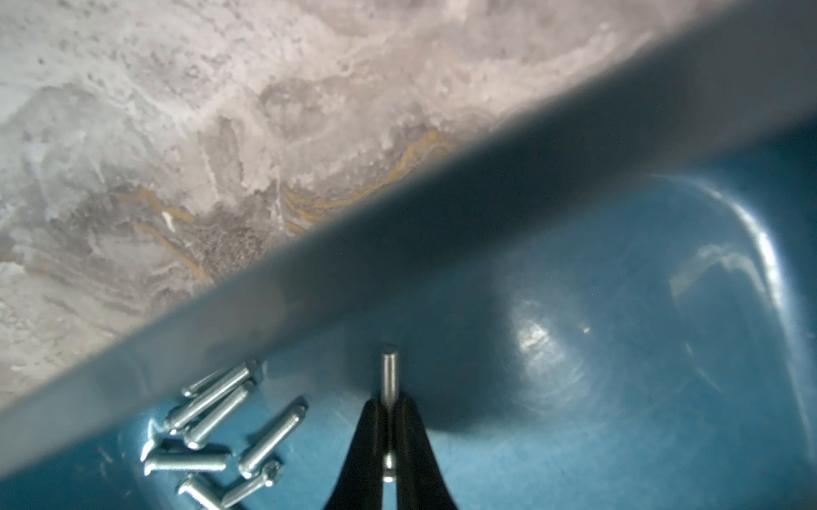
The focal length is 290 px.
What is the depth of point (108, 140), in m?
0.09
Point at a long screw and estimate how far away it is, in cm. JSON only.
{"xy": [197, 436], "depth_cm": 10.7}
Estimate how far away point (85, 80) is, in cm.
9.0
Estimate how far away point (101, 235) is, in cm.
10.3
